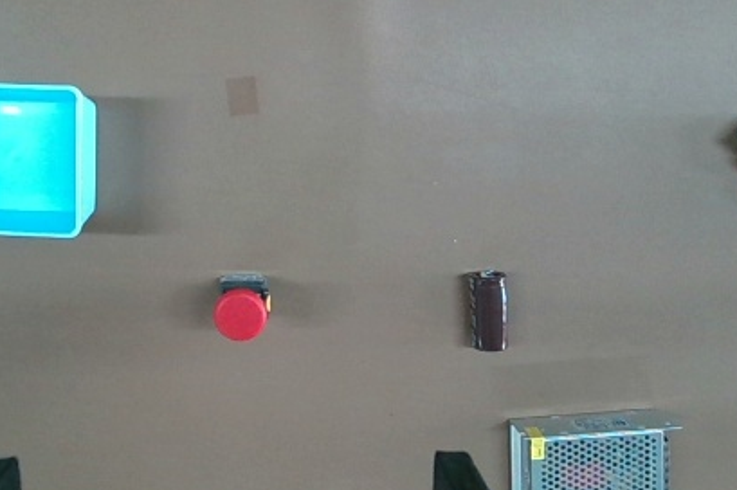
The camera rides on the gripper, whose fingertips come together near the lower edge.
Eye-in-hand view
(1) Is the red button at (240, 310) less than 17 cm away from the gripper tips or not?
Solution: no
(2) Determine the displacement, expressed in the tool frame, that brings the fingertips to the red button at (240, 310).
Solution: left: 1.6 cm; down: 4.4 cm; forward: 34.8 cm
